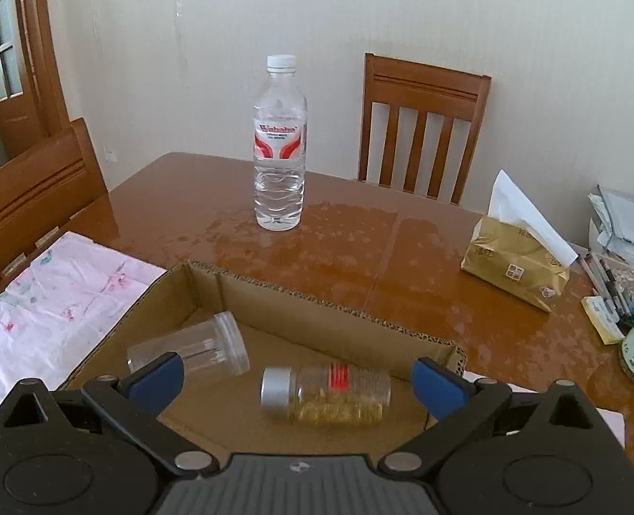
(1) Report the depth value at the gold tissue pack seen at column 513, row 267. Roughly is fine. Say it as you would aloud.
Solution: Thirty-six centimetres
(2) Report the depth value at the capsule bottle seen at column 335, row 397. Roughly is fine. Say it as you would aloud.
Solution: Twenty-three centimetres
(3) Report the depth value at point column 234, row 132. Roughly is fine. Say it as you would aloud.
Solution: One hundred thirty-one centimetres
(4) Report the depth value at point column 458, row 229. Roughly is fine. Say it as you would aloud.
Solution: Forty-eight centimetres
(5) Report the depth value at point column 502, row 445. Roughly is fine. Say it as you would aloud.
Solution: Six centimetres
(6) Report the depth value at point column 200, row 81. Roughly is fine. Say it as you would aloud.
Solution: One hundred twenty-one centimetres
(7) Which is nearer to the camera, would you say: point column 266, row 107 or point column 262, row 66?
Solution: Point column 266, row 107
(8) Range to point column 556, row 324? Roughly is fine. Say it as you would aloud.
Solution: Thirty-five centimetres
